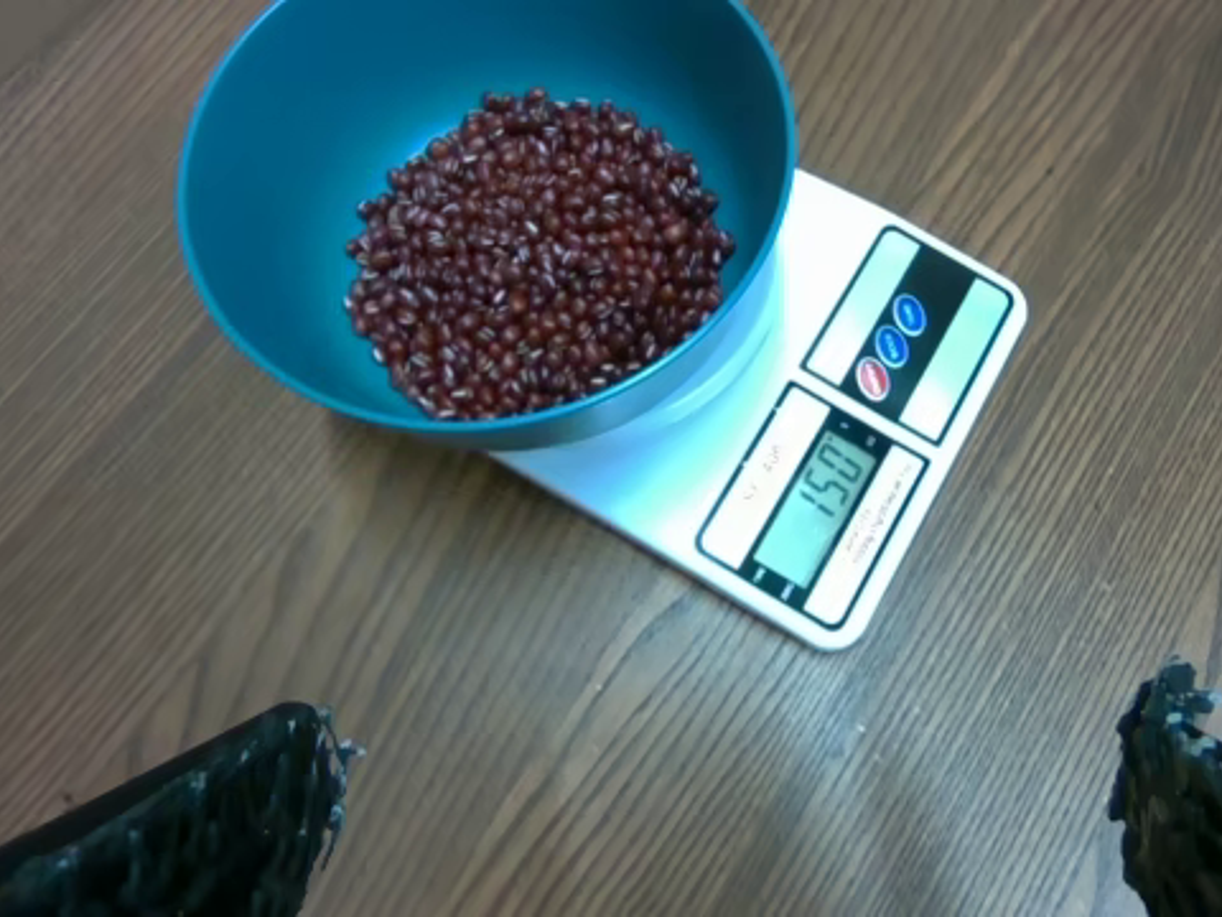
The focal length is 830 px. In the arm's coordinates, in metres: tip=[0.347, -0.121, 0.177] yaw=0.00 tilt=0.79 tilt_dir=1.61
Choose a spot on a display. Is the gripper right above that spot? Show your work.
Display: pixel (810, 520)
Spot straight below the gripper: (753, 752)
Gap right in the image: about 0.019 m
Gap up in the image: about 0.073 m
Image right, in the arm's axes = (cos(yaw), sin(yaw)) = (cos(0.00), sin(0.00)) = (1.000, 0.000)
Image up, in the arm's axes = (-sin(yaw), cos(yaw)) = (0.000, 1.000)
Move = gap right * image right + gap up * image up = 0.019 * (1.000, 0.000) + 0.073 * (0.000, 1.000) = (0.019, 0.073) m
Target = tip + move = (0.347, -0.121) + (0.019, 0.073) = (0.366, -0.048) m
Distance to move = sqrt(0.019^2 + 0.073^2) = 0.075 m
Lined up (within 0.02 m)? 0.075 >= 0.02, so no
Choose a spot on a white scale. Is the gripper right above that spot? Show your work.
White scale: pixel (770, 480)
Spot straight below the gripper: (753, 752)
Gap right in the image: about 0.006 m
Gap up in the image: about 0.086 m
Image right, in the arm's axes = (cos(yaw), sin(yaw)) = (cos(0.00), sin(0.00)) = (1.000, 0.000)
Image up, in the arm's axes = (-sin(yaw), cos(yaw)) = (0.000, 1.000)
Move = gap right * image right + gap up * image up = 0.006 * (1.000, 0.000) + 0.086 * (0.000, 1.000) = (0.006, 0.086) m
Target = tip + move = (0.347, -0.121) + (0.006, 0.086) = (0.353, -0.035) m
Distance to move = sqrt(0.006^2 + 0.086^2) = 0.086 m
Lined up (within 0.02 m)? 0.086 >= 0.02, so no
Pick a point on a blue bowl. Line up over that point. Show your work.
Blue bowl: pixel (352, 77)
Spot straight below the gripper: (753, 752)
Gap right in the image: about -0.128 m
Gap up in the image: about 0.203 m
Image right, in the arm's axes = (cos(yaw), sin(yaw)) = (cos(0.00), sin(0.00)) = (1.000, 0.000)
Image up, in the arm's axes = (-sin(yaw), cos(yaw)) = (0.000, 1.000)
Move = gap right * image right + gap up * image up = -0.128 * (1.000, 0.000) + 0.203 * (0.000, 1.000) = (-0.128, 0.203) m
Target = tip + move = (0.347, -0.121) + (-0.128, 0.203) = (0.219, 0.082) m
Distance to move = sqrt((-0.128)^2 + 0.203^2) = 0.240 m
Lined up before moving (within 0.02 m)? 0.240 >= 0.02, so no
